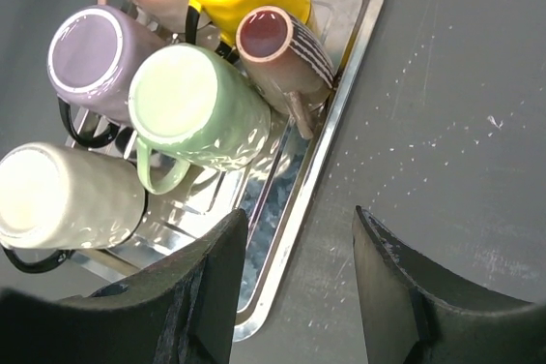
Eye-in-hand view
1. Counting items across the picture from one side, which side, left or right, should you count from for the black handle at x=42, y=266 to be counted after the mug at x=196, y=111?
(A) right
(B) left
A
2. Should a gripper that must stay clear of the mug avoid moving left from the black handle, as seen by the camera?
(A) no
(B) yes
A
